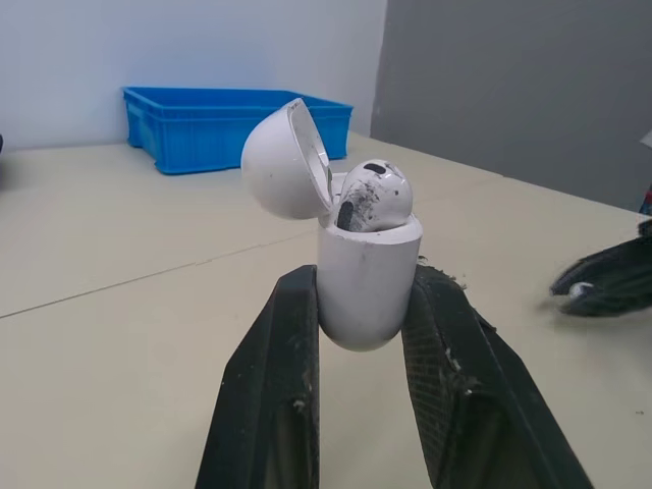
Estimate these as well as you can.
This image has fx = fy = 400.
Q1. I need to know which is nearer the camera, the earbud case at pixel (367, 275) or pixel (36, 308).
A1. the earbud case at pixel (367, 275)

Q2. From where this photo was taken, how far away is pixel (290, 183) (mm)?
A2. 71 millimetres

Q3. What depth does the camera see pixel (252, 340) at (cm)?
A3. 6.8 centimetres

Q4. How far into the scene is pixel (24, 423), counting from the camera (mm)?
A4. 169 millimetres

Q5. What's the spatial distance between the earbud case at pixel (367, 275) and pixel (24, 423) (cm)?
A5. 18.0 centimetres

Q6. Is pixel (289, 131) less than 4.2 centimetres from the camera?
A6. no

